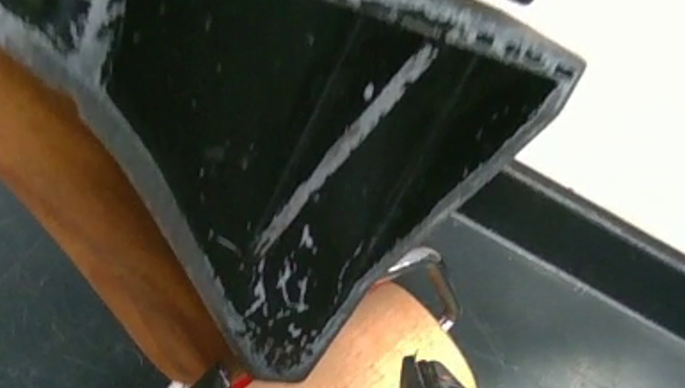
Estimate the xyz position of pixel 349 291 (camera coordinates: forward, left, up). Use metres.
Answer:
(0.131, -0.001, -0.017)

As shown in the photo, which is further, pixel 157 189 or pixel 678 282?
pixel 678 282

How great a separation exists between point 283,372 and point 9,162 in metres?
0.060

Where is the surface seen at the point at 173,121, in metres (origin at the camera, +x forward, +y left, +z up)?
(0.104, 0.023, 0.009)

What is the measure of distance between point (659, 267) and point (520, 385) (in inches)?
2.24

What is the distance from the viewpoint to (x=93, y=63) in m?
0.085

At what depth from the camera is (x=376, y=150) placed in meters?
0.117

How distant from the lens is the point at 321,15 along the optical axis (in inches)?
4.10

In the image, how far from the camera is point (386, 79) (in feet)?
0.339

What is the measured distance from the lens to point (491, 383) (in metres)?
0.239

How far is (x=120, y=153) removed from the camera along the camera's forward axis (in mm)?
96

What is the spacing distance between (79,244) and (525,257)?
0.171 m

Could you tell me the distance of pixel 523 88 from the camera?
10.7 centimetres

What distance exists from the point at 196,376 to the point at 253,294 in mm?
30

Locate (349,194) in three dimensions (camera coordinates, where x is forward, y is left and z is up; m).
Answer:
(0.120, -0.001, 0.000)

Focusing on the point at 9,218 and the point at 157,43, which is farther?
the point at 9,218

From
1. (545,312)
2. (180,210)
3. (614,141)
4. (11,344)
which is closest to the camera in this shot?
(180,210)

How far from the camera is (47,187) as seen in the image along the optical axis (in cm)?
10.9

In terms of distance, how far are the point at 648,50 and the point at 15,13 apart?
259mm

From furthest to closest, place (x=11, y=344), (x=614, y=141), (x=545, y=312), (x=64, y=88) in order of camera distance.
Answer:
(x=614, y=141), (x=545, y=312), (x=11, y=344), (x=64, y=88)

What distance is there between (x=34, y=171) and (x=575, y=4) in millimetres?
234

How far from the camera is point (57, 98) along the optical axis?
9.9 centimetres
